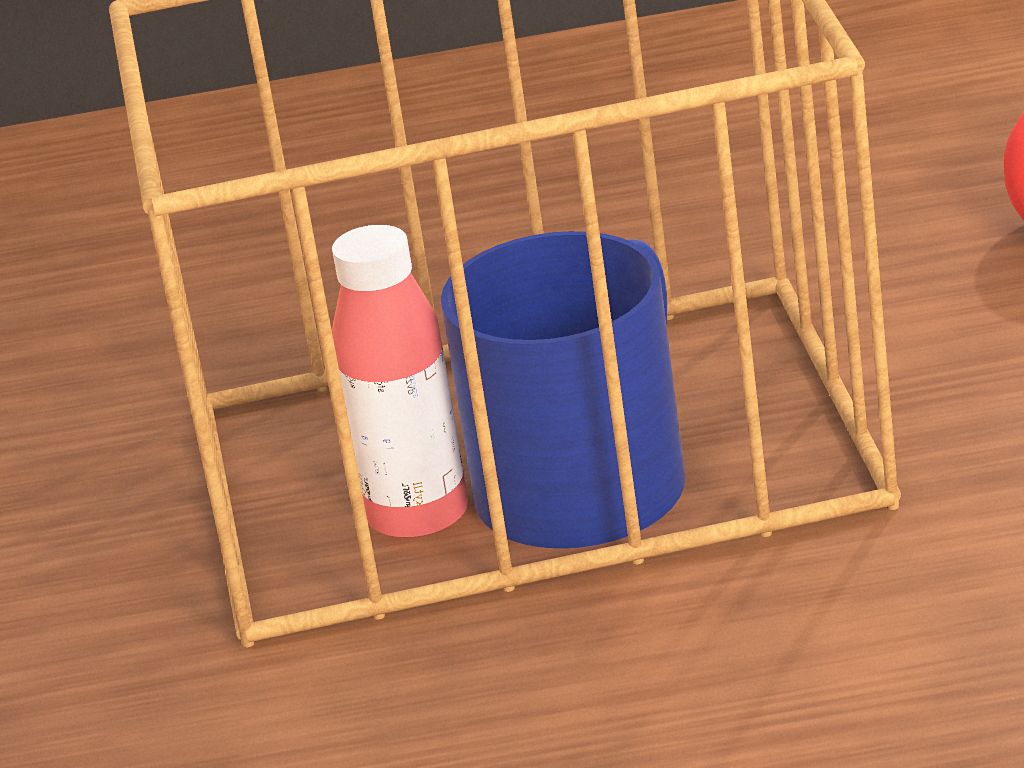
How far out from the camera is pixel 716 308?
145.3cm

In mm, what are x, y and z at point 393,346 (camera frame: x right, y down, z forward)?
(-47, -15, 1283)

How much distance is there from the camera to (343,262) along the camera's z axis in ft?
4.180

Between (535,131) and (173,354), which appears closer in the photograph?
(535,131)

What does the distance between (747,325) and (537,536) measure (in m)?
0.132

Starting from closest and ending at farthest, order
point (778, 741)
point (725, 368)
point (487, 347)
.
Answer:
point (778, 741) → point (487, 347) → point (725, 368)

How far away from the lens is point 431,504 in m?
1.323

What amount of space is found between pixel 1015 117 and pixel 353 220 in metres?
0.325

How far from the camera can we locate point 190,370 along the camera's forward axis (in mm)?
1212

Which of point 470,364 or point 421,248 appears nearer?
point 470,364

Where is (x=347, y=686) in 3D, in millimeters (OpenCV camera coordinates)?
(-63, 117, 1248)

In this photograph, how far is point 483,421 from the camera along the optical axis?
1.246 meters

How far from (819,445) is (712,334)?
0.107 m

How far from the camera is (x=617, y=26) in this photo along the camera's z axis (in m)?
1.715

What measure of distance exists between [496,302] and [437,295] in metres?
0.164

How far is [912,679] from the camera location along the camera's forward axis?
1.205m

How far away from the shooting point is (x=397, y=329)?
4.208 feet

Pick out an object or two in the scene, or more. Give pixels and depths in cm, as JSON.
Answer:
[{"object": "mug", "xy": [567, 387], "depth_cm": 126.7}]
